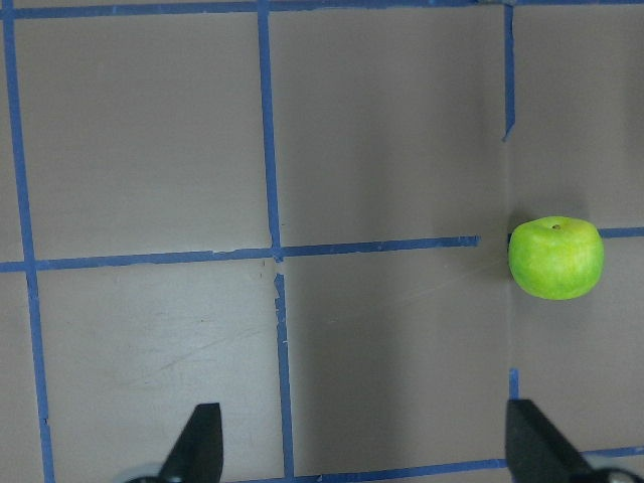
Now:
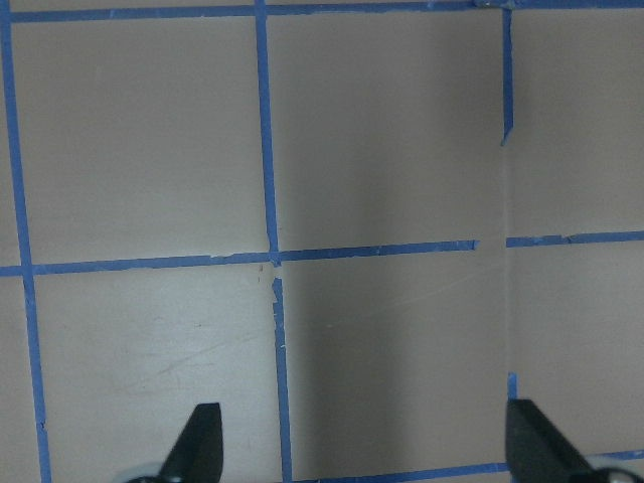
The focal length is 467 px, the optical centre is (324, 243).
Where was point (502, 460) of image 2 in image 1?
[503, 456]
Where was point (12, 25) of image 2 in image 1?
[15, 22]
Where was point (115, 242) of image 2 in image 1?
[117, 237]
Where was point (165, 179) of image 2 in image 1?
[167, 175]
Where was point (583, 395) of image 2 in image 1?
[584, 392]
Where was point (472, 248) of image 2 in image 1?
[474, 243]
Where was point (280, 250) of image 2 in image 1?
[282, 245]
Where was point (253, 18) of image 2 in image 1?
[255, 14]
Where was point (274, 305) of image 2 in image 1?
[276, 300]
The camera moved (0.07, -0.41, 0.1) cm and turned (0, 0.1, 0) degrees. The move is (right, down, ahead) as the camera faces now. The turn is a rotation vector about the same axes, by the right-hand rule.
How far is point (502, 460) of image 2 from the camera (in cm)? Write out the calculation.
Match in image 1: (503, 456)
Lens distortion: small
Corrected for the turn = (503, 456) rotated by (0, -0.1, 0) degrees = (502, 456)
Disparity in y = 456 - 460 = -4 px, too small to triangulate
Depth by eye ≈ 49.2 cm
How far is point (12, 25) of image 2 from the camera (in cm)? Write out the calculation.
Match in image 1: (15, 22)
Lens distortion: small
Corrected for the turn = (15, 22) rotated by (0, -0.1, 0) degrees = (14, 22)
Disparity in y = 22 - 25 = -3 px, too small to triangulate
Depth by eye ≈ 43.2 cm
